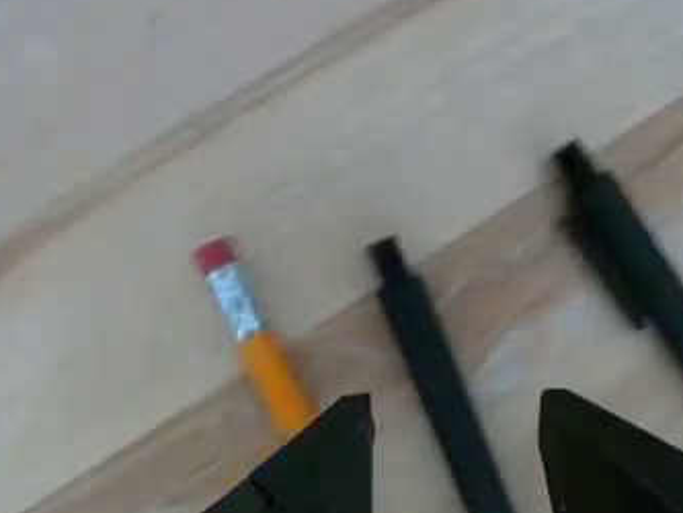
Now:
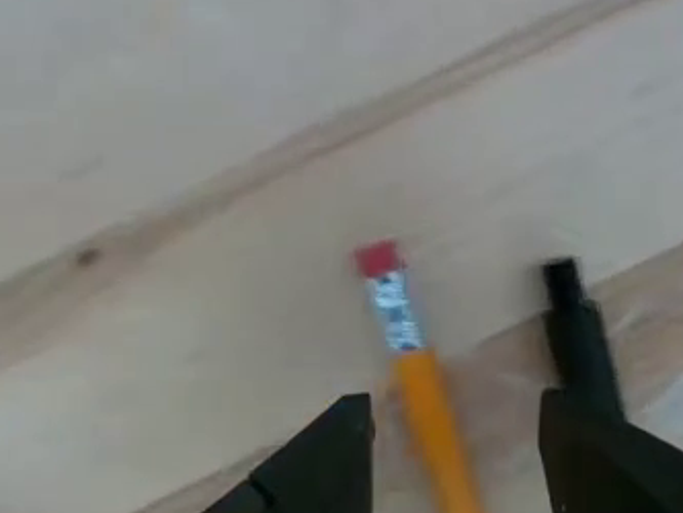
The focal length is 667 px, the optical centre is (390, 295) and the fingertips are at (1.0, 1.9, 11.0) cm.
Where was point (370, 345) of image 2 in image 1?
[218, 336]
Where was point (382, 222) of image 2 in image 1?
[219, 222]
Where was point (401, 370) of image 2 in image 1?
[248, 354]
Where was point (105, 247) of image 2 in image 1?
out of view
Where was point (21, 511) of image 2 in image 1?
out of view
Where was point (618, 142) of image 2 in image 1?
[427, 129]
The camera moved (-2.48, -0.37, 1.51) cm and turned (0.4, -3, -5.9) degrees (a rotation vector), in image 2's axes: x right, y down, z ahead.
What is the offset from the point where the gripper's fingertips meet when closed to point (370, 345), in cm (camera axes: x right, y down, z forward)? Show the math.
Same point in image 1: (218, 336)
Lens distortion: small
Without the rotation = (218, 336) rotated by (-0.4, 3, 5.9) degrees = (251, 324)
Disparity in x = 251 - 370 = -119 px
Pixels from centre = 251 - 390 = -139 px
Depth = (focal length * move right - pixels from centre * move ahead) / disparity = (667 * (-2.48) - (-139) * 1.51) / (-119) = (-1654.16 - (-209.89)) / (-119) = -1444.27 / (-119) = 12.1 cm
Right of the camera = (x - centre x) * depth / focal length = (370 - 390) * 12.1 / 667 = -0.4 cm
Down from the camera = (y - centre y) * depth / focal length = (345 - 295) * 12.1 / 667 = 0.9 cm
From the fingertips = (right, down, depth) - fingertips = (-0.4, 0.9, 12.1) - (1.0, 1.9, 11.0) = (-1.4, -1.0, 1.1) cm
Between the fingers? maybe
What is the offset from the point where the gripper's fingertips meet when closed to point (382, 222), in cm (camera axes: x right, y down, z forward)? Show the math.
Same point in image 1: (219, 222)
Lens distortion: small
Without the rotation = (219, 222) rotated by (-0.4, 3, 5.9) degrees = (264, 212)
Disparity in x = 264 - 382 = -118 px
Pixels from centre = 264 - 390 = -126 px
Depth = (focal length * move right - pixels from centre * move ahead) / disparity = (667 * (-2.48) - (-126) * 1.51) / (-118) = (-1654.16 - (-190.26)) / (-118) = -1463.9 / (-118) = 12.4 cm
Right of the camera = (x - centre x) * depth / focal length = (382 - 390) * 12.4 / 667 = -0.1 cm
Down from the camera = (y - centre y) * depth / focal length = (222 - 295) * 12.4 / 667 = -1.4 cm
From the fingertips = (right, down, depth) - fingertips = (-0.1, -1.4, 12.4) - (1.0, 1.9, 11.0) = (-1.1, -3.3, 1.4) cm
Between the fingers? no
